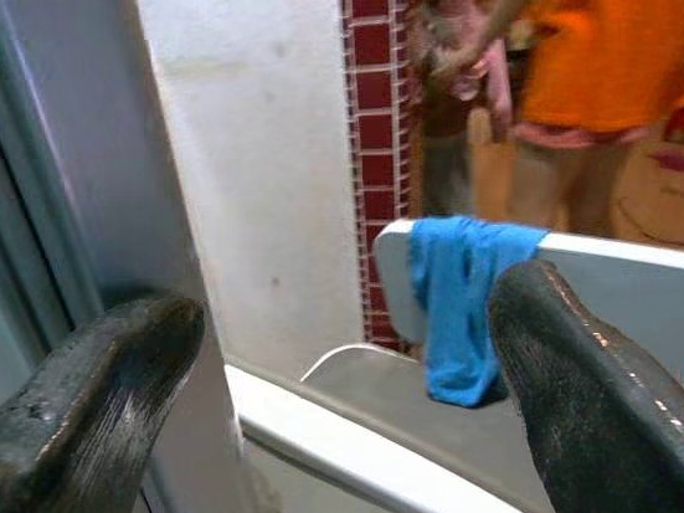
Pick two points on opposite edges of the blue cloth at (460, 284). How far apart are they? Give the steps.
Physical size ≈ 21.7 cm
Endpoints: (425, 386), (482, 222)
Size in pixels = √((482 − 425)² + (386 − 222)²) = 174 px
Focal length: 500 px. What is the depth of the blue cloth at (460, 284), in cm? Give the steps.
Distance = focal length × physical size / size in pixels = 500 × 21.7 / 174 = 62.4 cm
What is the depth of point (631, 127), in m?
1.01
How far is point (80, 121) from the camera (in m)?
0.09
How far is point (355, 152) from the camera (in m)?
0.67
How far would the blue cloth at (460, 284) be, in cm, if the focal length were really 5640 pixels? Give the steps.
Distance = focal length × physical size / size in pixels = 5640 × 21.7 / 174 = 703.4 cm
